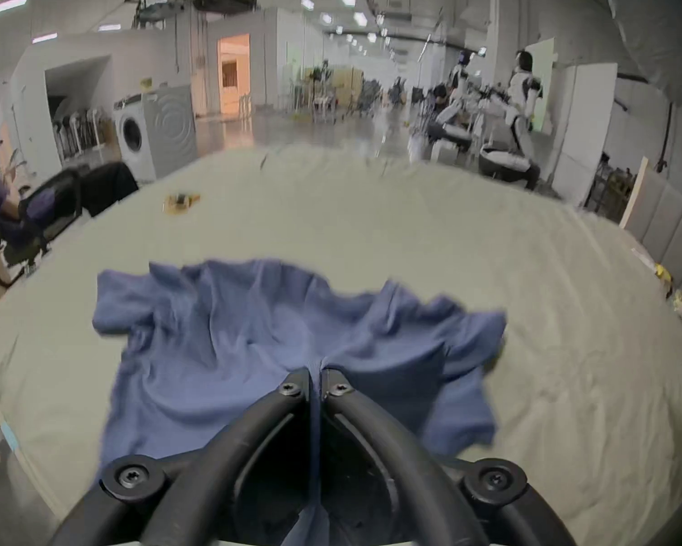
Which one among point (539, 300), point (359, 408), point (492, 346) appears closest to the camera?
point (359, 408)

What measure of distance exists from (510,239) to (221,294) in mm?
601

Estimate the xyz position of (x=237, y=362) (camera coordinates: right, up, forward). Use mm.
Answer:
(-106, -96, 246)

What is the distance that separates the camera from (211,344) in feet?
0.84

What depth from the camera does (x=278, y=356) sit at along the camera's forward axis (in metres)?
0.26

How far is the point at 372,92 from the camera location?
17.542 feet

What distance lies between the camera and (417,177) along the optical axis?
74.9 centimetres

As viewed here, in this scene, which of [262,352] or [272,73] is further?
[272,73]

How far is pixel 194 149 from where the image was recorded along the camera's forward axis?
6.680 feet

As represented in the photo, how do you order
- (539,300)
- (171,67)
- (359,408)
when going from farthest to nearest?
(171,67) → (539,300) → (359,408)

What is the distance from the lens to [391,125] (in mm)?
4591

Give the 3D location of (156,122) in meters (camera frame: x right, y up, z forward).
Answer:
(-1.500, 1.243, 1.506)

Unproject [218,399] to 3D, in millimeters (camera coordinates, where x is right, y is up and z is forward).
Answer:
(-111, -120, 203)

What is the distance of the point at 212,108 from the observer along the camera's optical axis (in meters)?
5.48

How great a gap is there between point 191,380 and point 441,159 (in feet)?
11.04

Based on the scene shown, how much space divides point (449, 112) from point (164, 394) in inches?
168.31

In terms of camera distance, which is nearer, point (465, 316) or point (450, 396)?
point (450, 396)

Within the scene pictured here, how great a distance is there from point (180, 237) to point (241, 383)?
1.105 feet

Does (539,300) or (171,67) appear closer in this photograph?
(539,300)

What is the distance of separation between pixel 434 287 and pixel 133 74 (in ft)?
25.20

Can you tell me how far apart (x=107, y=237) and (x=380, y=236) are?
0.59 m

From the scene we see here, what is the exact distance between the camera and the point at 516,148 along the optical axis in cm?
228.9

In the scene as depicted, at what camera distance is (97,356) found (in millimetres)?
210
